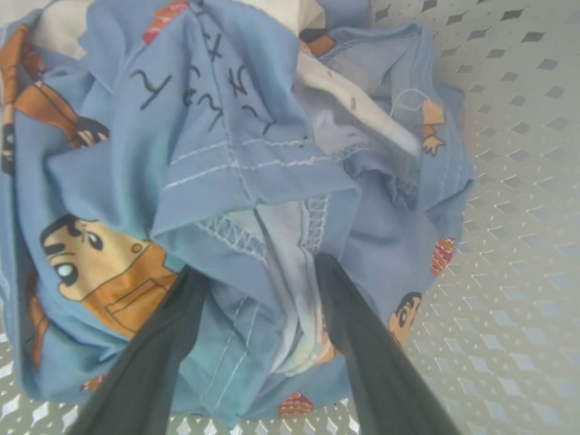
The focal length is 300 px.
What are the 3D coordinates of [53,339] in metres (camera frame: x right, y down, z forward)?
(-0.078, 0.040, 0.091)

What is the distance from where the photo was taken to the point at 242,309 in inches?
3.37

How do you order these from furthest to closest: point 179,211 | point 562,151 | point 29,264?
point 562,151 > point 29,264 > point 179,211

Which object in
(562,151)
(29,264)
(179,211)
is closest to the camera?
(179,211)

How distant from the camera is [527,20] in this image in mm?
102

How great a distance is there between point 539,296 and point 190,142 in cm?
14.3

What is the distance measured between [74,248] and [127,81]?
49 mm

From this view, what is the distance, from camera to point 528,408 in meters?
0.115

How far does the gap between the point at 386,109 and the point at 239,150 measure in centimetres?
5.7

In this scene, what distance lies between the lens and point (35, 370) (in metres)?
0.094

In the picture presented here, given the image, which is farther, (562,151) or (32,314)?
(562,151)

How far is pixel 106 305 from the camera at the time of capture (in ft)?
0.277

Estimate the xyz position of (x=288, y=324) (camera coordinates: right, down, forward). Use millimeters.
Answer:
(-1, 30, 85)

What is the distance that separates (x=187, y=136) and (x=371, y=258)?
6.6cm

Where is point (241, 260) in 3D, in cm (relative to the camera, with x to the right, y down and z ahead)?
(-1.3, 1.2, 7.7)

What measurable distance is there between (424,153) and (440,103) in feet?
0.072

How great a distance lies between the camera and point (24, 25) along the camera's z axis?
0.086 metres

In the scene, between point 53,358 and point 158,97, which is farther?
point 53,358

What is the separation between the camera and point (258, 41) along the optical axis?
0.238 feet

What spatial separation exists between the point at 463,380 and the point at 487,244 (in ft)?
0.206

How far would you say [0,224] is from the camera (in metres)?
0.083

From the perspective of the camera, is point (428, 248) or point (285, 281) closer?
point (285, 281)

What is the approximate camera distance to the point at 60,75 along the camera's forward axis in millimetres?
84
